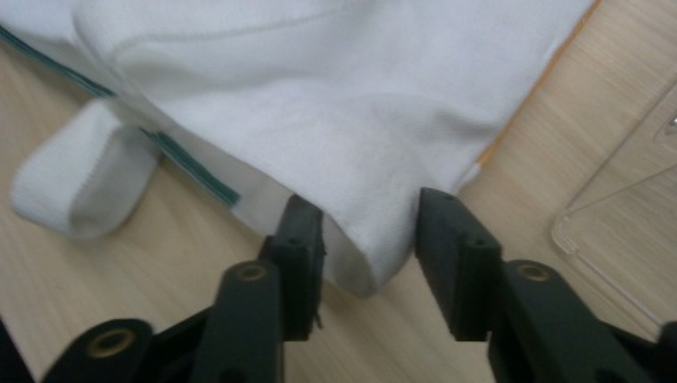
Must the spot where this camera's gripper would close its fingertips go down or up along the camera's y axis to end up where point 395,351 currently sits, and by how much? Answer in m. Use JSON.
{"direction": "down", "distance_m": 0.051}

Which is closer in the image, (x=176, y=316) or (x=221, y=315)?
(x=221, y=315)

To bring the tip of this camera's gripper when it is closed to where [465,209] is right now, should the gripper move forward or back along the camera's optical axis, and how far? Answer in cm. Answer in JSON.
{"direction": "back", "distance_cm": 2.7}

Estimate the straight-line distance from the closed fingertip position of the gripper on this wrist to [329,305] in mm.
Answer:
41

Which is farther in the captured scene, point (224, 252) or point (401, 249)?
point (224, 252)

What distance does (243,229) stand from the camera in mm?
136

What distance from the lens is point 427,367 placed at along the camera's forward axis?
12.3cm

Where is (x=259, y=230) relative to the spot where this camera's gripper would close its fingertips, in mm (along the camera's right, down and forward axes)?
(-37, 7, 12)

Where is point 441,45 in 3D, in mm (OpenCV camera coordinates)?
(48, -68, 160)

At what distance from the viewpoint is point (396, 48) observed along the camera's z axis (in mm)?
156

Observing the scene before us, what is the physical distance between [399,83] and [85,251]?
0.144 meters

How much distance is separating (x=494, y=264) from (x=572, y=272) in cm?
9.0

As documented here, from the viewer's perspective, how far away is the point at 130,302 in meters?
0.128

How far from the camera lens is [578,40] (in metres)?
0.174

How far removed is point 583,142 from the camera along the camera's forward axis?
0.155m

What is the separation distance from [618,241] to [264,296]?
15.0cm

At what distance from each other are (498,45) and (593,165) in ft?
0.225

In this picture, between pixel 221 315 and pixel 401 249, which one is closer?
pixel 221 315

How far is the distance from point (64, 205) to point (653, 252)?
229 millimetres

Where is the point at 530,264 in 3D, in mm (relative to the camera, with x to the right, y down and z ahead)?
(39, 15, 70)

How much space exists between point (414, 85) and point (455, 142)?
0.031 meters

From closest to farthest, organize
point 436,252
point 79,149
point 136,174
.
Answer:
point 436,252
point 79,149
point 136,174

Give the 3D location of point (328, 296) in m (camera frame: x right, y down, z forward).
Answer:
(-0.004, 0.039, 0.130)

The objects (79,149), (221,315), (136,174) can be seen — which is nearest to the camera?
(221,315)

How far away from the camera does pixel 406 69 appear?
153 millimetres

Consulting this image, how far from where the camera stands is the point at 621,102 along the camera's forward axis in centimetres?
16.3

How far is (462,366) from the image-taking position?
123 mm
